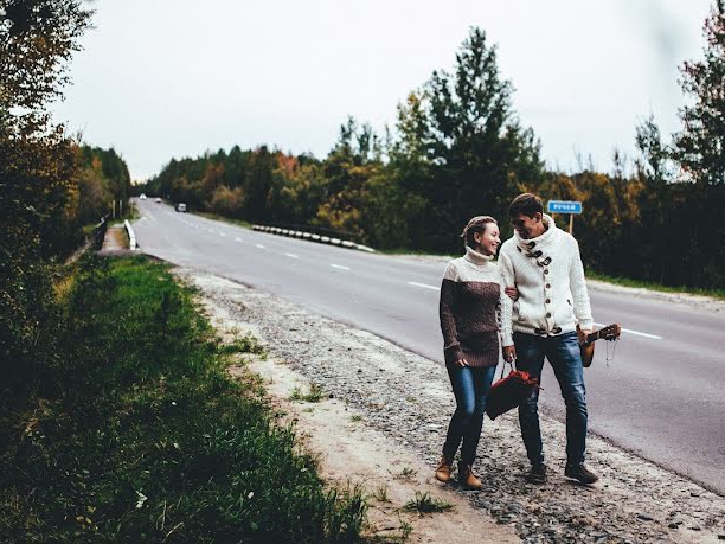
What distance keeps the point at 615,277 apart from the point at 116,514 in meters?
19.0

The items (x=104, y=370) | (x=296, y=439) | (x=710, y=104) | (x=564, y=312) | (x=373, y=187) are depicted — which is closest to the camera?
(x=564, y=312)

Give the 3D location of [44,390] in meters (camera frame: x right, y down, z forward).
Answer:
(-3.71, 1.38, 7.52)

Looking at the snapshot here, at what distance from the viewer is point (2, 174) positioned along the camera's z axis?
8142mm

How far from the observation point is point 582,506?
382 cm

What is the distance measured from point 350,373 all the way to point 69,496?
3391 mm

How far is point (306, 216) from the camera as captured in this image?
58308mm

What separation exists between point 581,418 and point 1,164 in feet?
24.7

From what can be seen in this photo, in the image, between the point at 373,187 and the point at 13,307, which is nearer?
the point at 13,307

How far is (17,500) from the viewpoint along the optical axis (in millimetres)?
4375

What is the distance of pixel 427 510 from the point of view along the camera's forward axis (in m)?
3.74

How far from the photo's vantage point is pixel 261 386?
20.9 feet

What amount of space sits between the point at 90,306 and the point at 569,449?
33.1 ft

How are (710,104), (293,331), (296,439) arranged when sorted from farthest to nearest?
(710,104) > (293,331) > (296,439)

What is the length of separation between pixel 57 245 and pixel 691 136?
794 inches

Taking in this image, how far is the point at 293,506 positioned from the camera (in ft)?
11.6

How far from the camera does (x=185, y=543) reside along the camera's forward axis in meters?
3.34

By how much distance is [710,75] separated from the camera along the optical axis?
1778 centimetres

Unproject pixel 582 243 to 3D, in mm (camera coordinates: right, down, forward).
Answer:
(7814, -1014, 21739)

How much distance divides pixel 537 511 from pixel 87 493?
2.87 meters

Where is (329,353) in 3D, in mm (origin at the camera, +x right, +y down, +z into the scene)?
(-414, 1057, 8189)

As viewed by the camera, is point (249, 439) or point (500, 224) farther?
point (500, 224)

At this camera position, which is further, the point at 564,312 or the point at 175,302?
the point at 175,302
